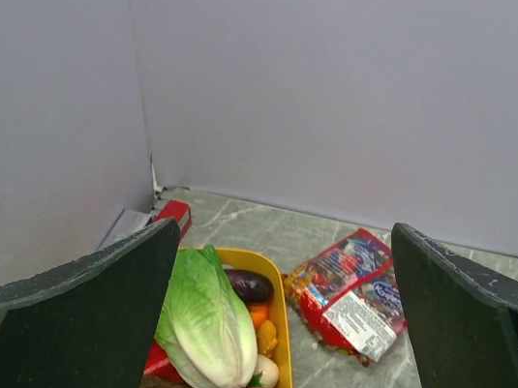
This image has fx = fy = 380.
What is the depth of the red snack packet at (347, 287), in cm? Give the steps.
True size ≈ 18.7 cm
Opposite edges: (323, 250), (387, 347)
Apparent size = √((387 - 323)² + (347 - 250)²) = 116 px
Depth = focal length × true size / apparent size = 380 × 18.7 / 116 = 61.3 cm
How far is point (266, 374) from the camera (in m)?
0.450
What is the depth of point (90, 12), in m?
0.472
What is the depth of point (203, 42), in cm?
58.1
